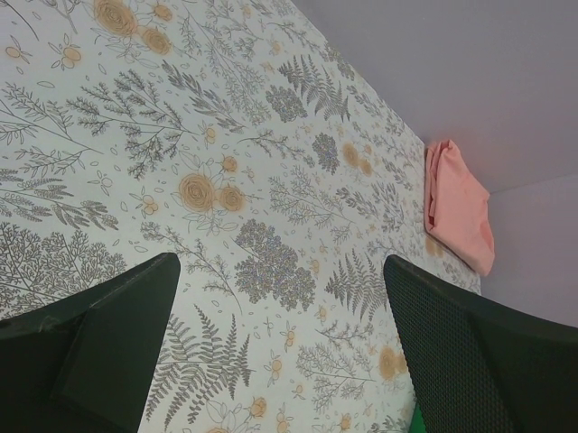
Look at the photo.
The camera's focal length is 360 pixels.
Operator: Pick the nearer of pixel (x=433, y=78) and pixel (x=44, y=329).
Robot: pixel (x=44, y=329)
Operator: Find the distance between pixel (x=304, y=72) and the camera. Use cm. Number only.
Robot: 51.8
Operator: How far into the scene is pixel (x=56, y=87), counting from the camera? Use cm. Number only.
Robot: 28.2
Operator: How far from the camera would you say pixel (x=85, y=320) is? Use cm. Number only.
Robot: 8.1
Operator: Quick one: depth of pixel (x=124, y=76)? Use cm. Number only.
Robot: 32.4
